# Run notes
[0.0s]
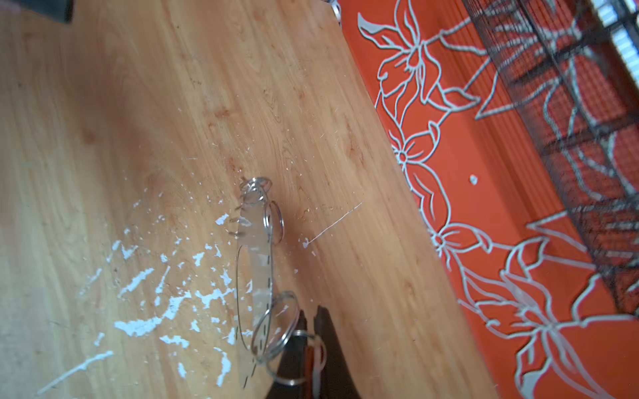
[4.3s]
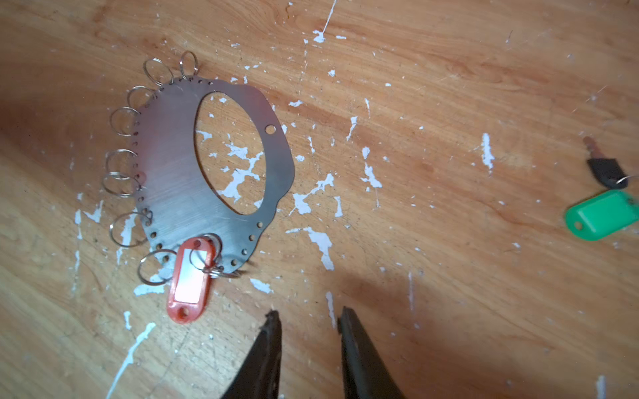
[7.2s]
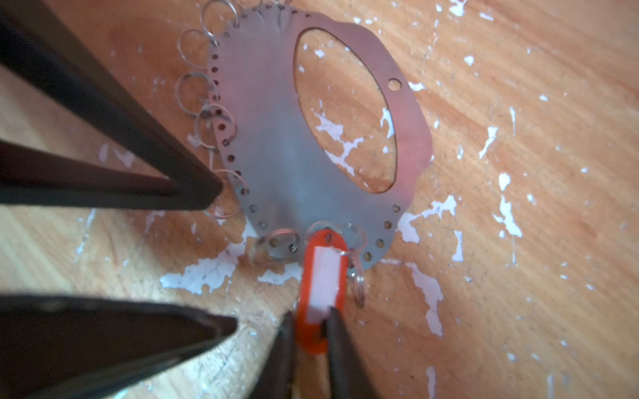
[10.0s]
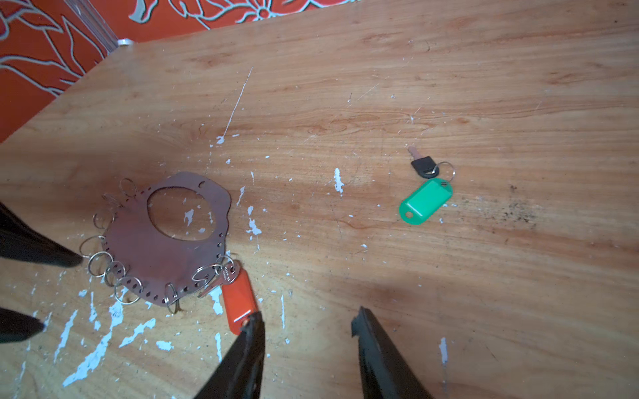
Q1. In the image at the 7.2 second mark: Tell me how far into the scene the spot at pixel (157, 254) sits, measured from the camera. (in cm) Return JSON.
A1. {"value_cm": 11.0}

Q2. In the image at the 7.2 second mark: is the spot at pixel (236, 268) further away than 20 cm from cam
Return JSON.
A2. {"value": false}

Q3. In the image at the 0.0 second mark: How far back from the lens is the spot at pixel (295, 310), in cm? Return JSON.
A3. {"value_cm": 33.9}

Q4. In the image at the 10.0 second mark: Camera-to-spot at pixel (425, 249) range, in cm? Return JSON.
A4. {"value_cm": 16.5}

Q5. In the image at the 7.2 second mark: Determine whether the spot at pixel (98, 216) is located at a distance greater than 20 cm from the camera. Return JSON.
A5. {"value": false}

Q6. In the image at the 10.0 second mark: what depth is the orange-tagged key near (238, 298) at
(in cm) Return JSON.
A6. {"value_cm": 17.5}

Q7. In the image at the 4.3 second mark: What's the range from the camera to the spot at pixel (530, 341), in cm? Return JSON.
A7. {"value_cm": 12.9}

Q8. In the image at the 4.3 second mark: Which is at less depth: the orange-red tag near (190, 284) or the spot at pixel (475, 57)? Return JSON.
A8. {"value": "orange-red tag near (190, 284)"}

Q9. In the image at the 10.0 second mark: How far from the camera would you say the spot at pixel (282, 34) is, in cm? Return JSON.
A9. {"value_cm": 43.8}

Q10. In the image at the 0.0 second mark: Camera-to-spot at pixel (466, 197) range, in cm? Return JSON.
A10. {"value_cm": 53.6}

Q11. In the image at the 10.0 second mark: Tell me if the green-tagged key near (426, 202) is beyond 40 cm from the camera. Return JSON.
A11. {"value": false}

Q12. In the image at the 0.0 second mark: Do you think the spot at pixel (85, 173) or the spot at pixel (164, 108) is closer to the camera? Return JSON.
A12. {"value": "spot at pixel (85, 173)"}

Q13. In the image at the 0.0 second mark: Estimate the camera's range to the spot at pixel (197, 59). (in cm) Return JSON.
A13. {"value_cm": 37.5}

